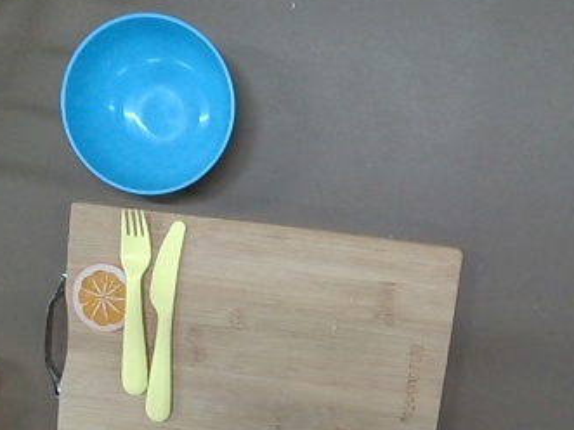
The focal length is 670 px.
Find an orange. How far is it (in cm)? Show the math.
Location: (97, 286)
Edges: (99, 264), (99, 330)
Span in the image = 330 − 264 = 66 px
Physical span ≈ 5.7 cm
Distance from the camera = focal length × physical span / span in the image = 670 × 5.7 / 66 = 57.9 cm
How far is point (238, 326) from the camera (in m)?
0.57
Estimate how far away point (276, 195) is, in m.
0.57
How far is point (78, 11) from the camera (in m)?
0.56
